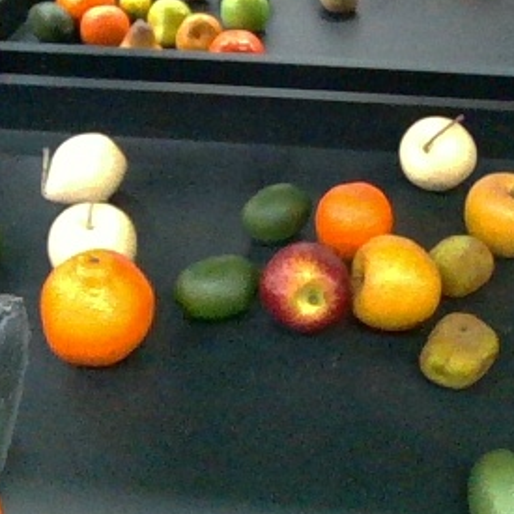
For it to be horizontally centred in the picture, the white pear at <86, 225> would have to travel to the right.
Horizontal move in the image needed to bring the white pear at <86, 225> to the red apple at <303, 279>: right.
